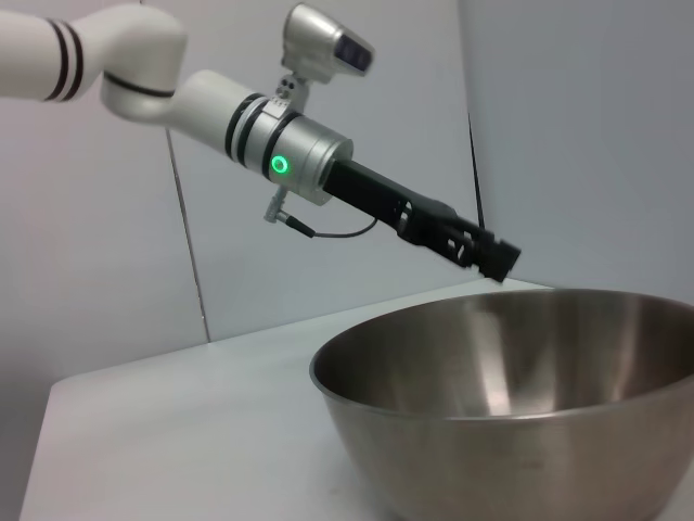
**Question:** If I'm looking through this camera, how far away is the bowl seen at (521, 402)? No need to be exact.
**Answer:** around 47 centimetres

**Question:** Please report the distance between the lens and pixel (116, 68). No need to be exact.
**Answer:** around 47 centimetres

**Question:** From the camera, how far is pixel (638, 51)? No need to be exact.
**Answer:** around 65 centimetres

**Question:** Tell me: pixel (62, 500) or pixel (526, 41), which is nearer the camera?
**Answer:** pixel (62, 500)

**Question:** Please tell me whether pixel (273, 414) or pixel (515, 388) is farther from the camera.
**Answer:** pixel (273, 414)

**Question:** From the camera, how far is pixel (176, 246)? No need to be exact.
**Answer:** around 80 centimetres

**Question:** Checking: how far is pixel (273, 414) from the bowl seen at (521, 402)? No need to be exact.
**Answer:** around 22 centimetres

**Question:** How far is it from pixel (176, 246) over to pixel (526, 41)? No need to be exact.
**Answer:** around 49 centimetres

